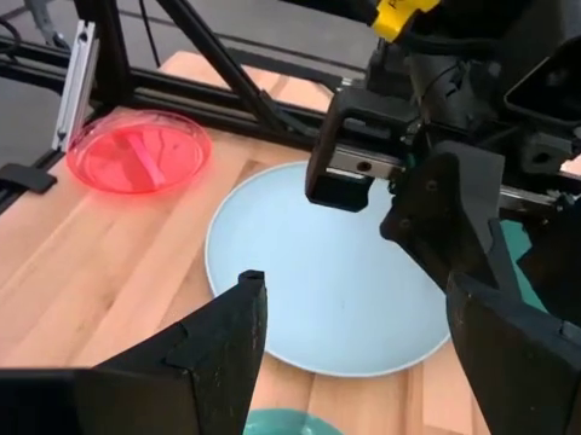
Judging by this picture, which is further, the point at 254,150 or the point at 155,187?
the point at 254,150

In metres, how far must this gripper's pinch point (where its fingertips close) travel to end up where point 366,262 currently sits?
0.297

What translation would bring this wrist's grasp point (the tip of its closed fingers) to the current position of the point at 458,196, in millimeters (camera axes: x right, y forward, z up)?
(41, 31, 27)

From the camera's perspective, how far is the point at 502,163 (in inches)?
5.62

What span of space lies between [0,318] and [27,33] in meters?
2.387

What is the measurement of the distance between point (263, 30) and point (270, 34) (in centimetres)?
6.6

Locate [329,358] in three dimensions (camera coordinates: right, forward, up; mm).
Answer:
(33, 322, -117)

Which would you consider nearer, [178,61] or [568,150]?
[568,150]

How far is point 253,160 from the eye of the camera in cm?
49.6

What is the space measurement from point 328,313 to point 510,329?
0.291 meters

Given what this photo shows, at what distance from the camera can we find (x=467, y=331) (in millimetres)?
90

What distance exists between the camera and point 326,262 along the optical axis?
0.394 metres

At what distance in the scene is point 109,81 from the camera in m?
0.517

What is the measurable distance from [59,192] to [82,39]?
18.4cm

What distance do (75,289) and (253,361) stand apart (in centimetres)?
32.1

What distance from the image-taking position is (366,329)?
0.346 metres

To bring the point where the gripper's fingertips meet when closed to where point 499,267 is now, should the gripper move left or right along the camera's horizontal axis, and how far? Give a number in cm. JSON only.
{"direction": "right", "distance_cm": 4.9}

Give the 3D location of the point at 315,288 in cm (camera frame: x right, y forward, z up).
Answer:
(2.4, 37.3, -6.7)

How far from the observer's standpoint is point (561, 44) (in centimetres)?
12.9

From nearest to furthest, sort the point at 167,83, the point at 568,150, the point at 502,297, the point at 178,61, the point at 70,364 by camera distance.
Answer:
the point at 502,297
the point at 568,150
the point at 70,364
the point at 167,83
the point at 178,61

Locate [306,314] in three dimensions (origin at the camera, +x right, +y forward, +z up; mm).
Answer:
(16, 354, -88)

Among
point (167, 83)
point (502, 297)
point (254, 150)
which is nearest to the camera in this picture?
point (502, 297)

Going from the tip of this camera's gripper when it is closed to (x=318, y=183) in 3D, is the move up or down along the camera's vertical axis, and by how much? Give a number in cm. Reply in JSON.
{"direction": "up", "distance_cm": 3.4}

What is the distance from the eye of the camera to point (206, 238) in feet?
1.263

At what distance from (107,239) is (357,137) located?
0.319 m

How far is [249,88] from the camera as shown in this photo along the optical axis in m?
0.482

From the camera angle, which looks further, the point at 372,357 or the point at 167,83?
the point at 167,83
